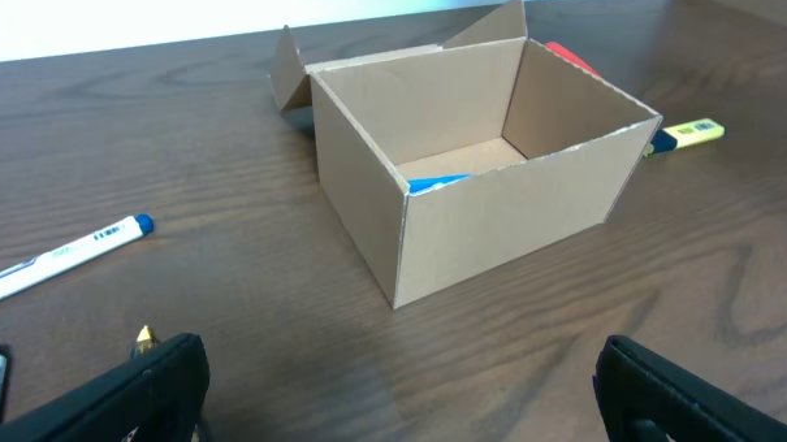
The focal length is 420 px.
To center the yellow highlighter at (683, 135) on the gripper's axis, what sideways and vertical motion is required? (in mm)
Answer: 283 right, then 45 down
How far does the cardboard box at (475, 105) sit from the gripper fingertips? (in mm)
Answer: 317
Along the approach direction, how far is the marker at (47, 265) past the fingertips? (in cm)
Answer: 14.8
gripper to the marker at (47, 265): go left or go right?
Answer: left
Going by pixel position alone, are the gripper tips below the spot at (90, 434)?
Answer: No.
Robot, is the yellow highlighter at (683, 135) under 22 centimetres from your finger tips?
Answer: No.
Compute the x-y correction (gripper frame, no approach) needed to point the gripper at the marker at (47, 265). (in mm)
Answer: 219 left, then 75 down
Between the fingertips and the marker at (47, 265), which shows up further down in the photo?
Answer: The fingertips.
